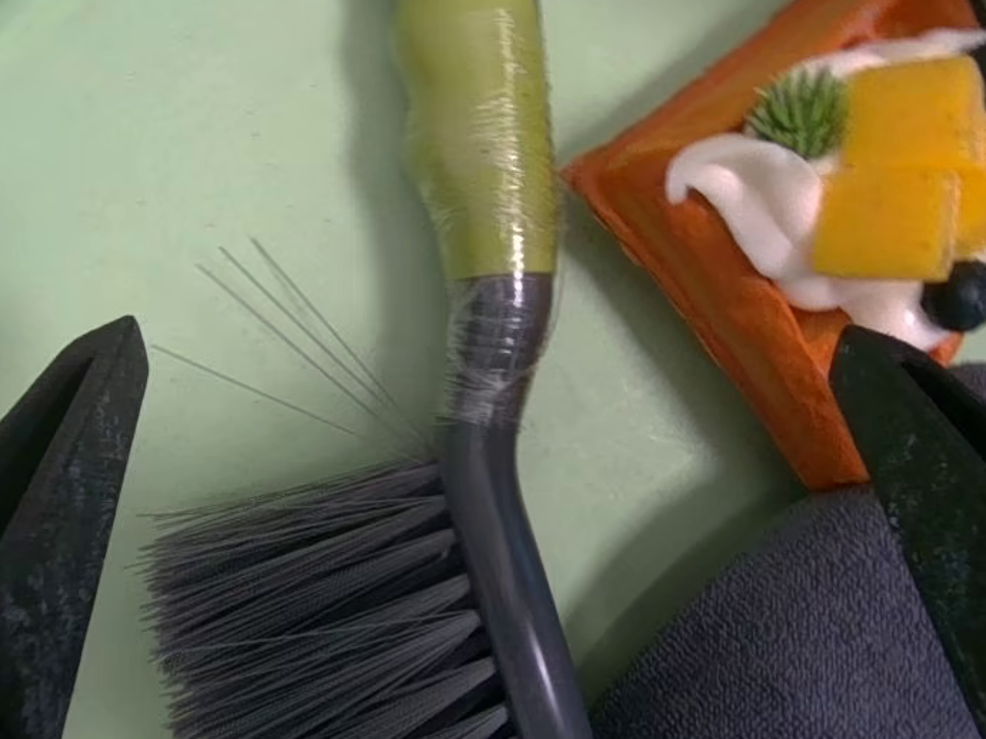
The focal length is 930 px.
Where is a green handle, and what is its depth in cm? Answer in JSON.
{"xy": [469, 25], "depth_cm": 17.2}
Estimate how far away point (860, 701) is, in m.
0.163
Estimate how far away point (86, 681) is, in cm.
19.9
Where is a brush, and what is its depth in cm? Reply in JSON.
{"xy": [360, 646], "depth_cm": 16.4}
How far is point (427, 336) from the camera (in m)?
0.201
